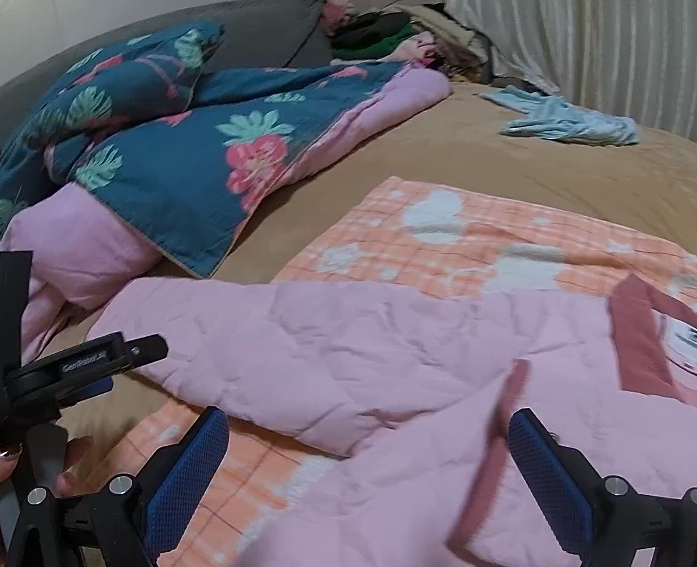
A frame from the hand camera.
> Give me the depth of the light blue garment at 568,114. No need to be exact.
75 cm.
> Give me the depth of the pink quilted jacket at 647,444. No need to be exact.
15 cm.
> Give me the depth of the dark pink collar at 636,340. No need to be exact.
24 cm.
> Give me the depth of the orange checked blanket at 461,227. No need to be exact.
45 cm.
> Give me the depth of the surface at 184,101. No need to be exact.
59 cm.
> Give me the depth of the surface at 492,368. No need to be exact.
26 cm.
